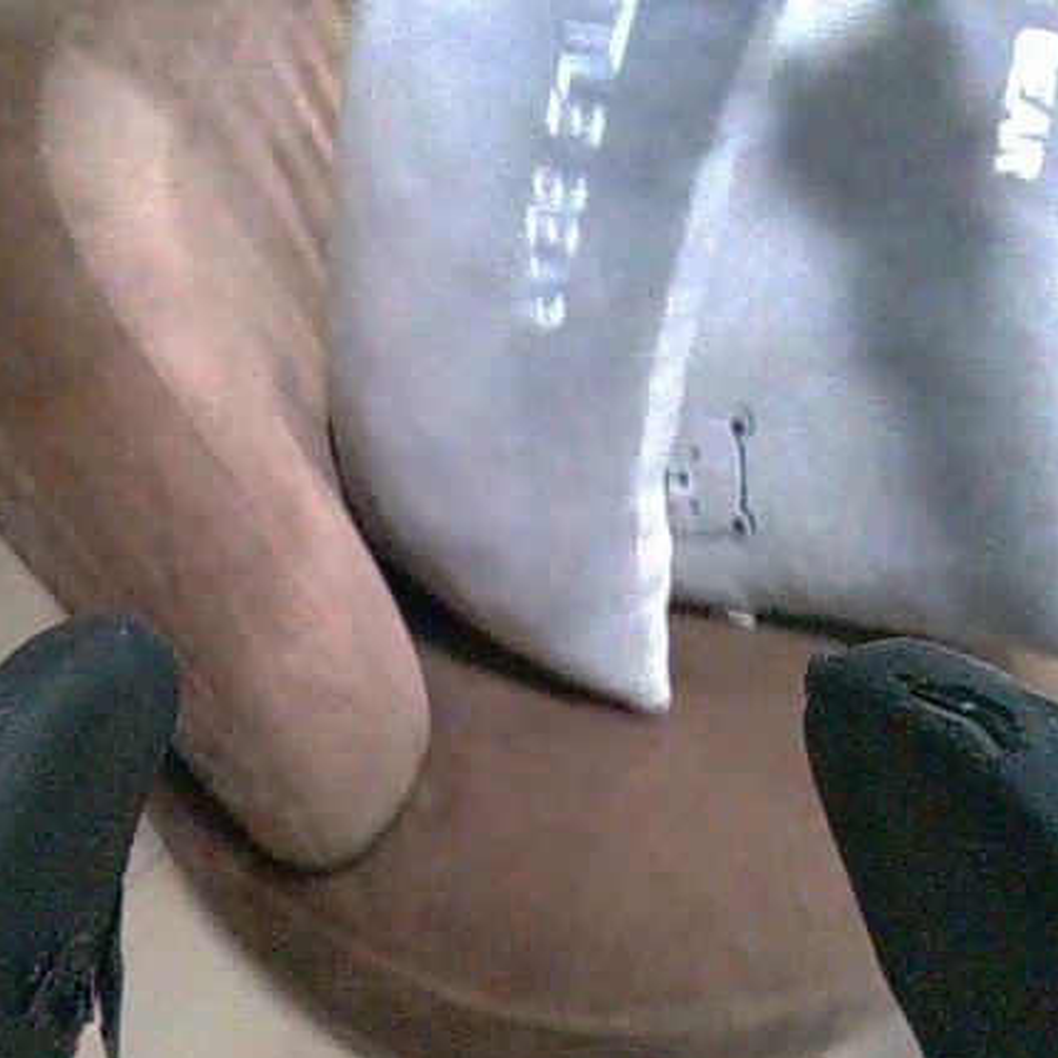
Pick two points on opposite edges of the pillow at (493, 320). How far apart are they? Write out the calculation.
Real size ≈ 18.5 cm
Opposite edges: (332, 295), (687, 351)
Size in the image = √((687 − 332)² + (351 − 295)²) = 359 px
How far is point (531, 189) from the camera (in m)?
0.434
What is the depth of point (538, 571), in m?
0.539
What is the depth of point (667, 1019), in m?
0.528
